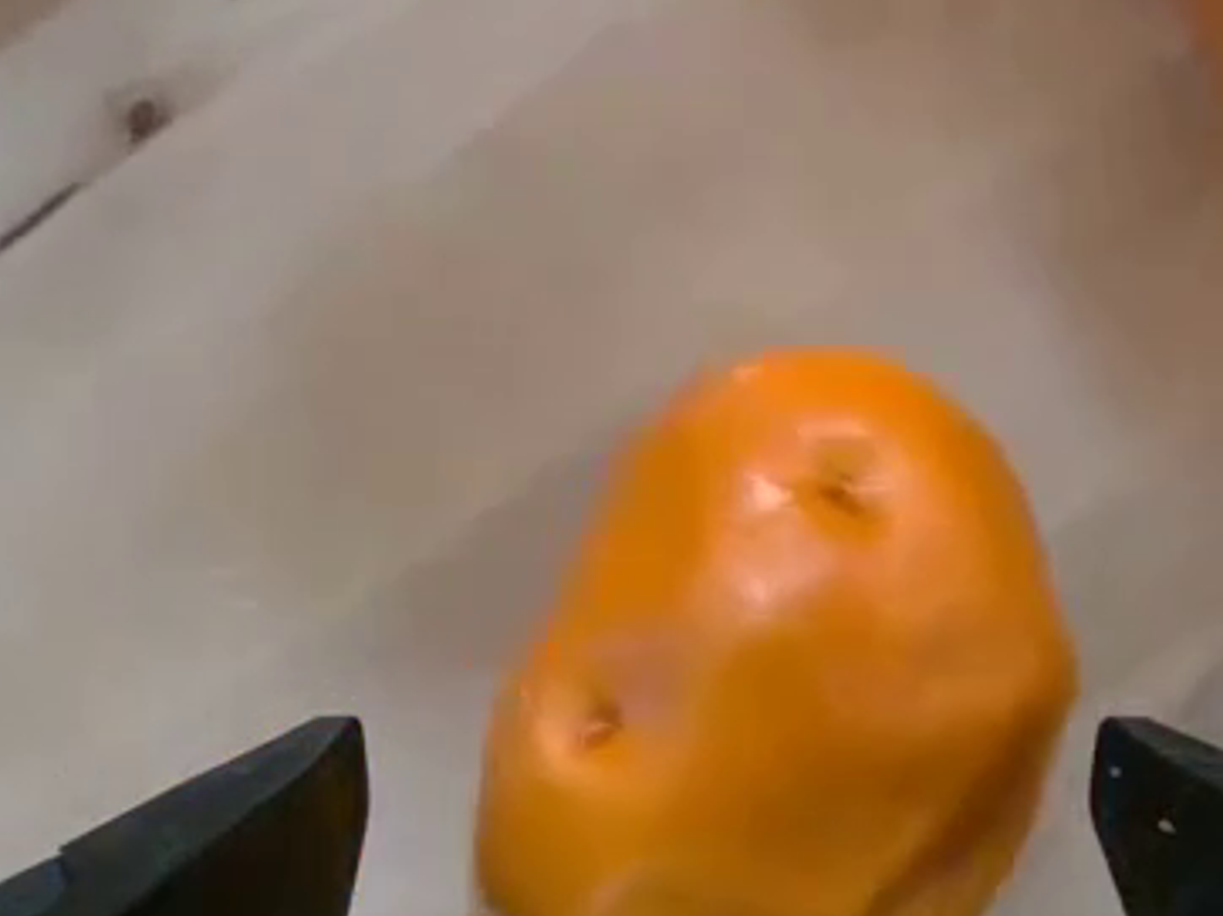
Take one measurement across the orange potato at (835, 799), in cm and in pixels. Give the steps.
Physical span ≈ 5.3 cm
Edge pixels: (529, 646), (1001, 882)
Apparent span = √((1001 − 529)² + (882 − 646)²) = 528 px
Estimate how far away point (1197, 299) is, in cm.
14.7
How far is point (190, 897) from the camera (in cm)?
7.3
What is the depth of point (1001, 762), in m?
0.10
